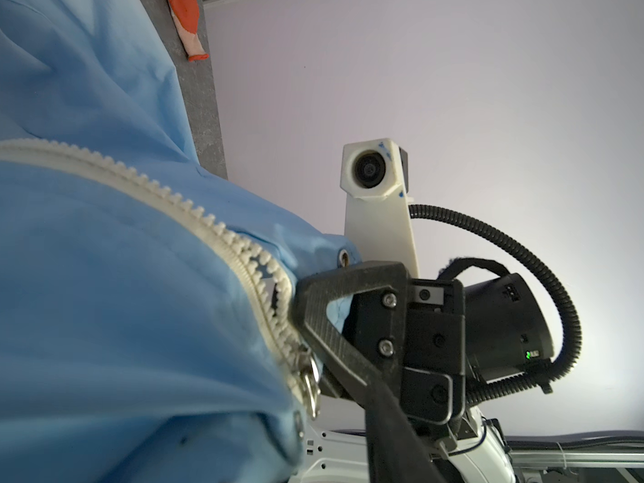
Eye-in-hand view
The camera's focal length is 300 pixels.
If you measured from the camera, would the point at [425, 330] or the small metal slider at pixel [311, 385] be closer? Answer in a sentence.
That's the small metal slider at pixel [311, 385].
If you measured straight from the point at [425, 330] to the small metal slider at pixel [311, 385] with a ruler, what would you get? Round it. Answer in a sentence.
The distance is about 8 cm.
What depth would a depth sensor at the camera report for the point at [538, 207]? Round it. Answer in a sentence.
The camera is 65 cm from the point at [538, 207].
Which is closest to the camera between the point at [357, 188] and the point at [76, 20]? Answer in a sentence.
The closer one is the point at [357, 188].
Kindly provide the distance between the point at [538, 207] and the point at [298, 9]. Round it. Tell me briefly.
Straight line: 64 cm.
The point at [516, 234] or the point at [125, 14]: which one is nearer the camera? Tell me briefly.
The point at [125, 14], I think.
